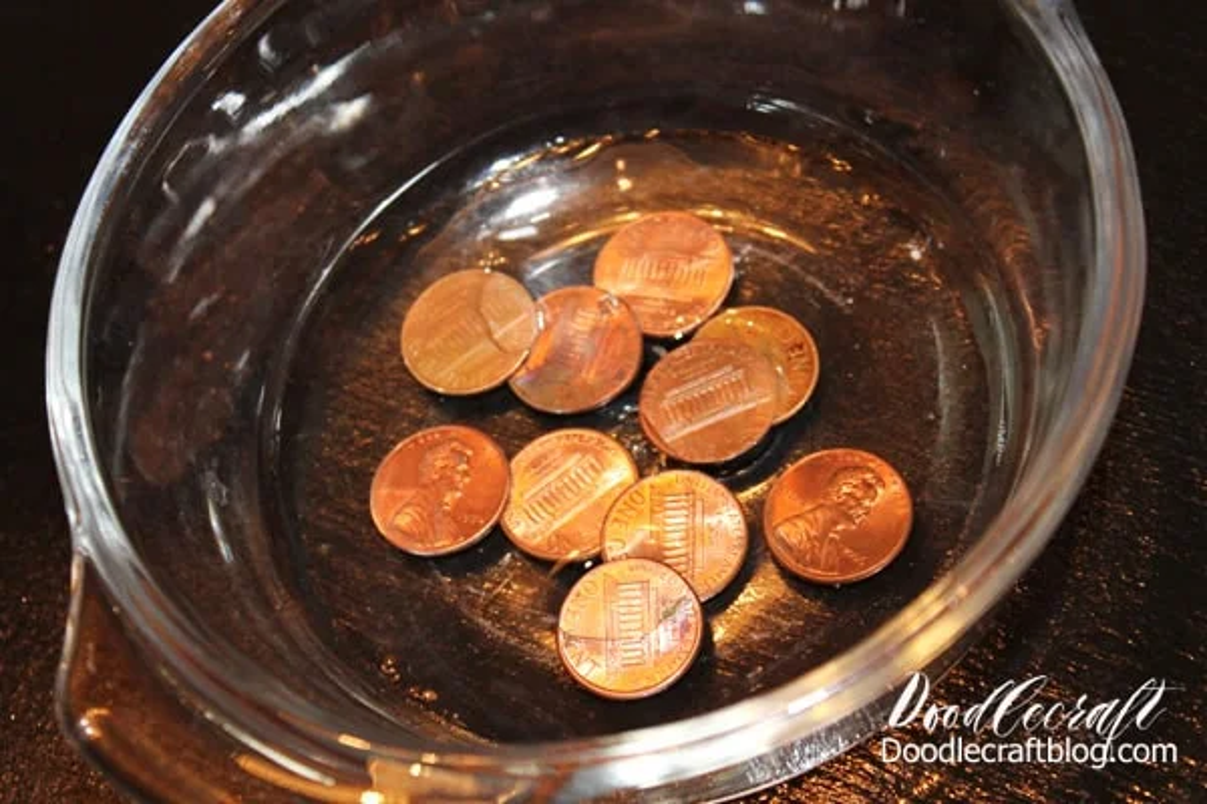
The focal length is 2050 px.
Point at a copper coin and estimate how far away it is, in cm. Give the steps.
Pixel: (630, 630)
Edge pixels: (562, 660), (695, 597)
Size in the image = √((695 - 562)² + (660 - 597)²) = 147 px
Physical size ≈ 1.9 cm
Distance = focal length · physical size / size in the image = 2050 · 1.9 / 147 = 26.5 cm
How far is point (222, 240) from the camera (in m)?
0.307
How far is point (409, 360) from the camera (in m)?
0.300
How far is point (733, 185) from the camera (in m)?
0.310
